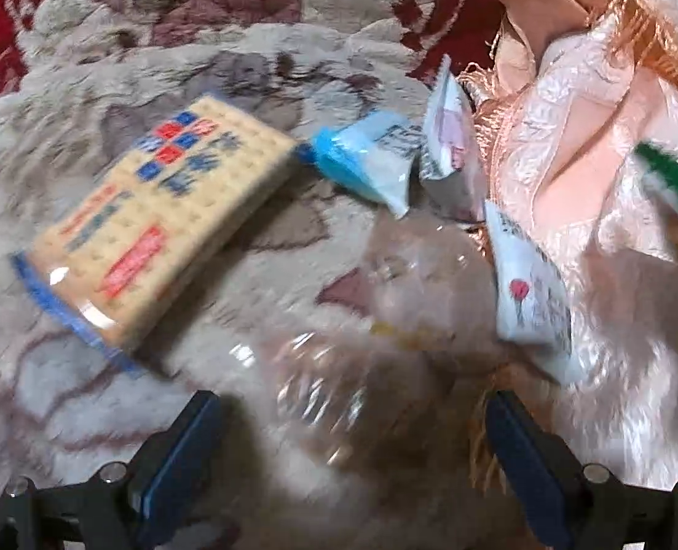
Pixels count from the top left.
range to the spot at pixel (463, 546) - 109 mm.
camera-to-spot at pixel (313, 29) distance - 230 mm.
the spot at pixel (196, 48) z distance from camera - 175 mm.
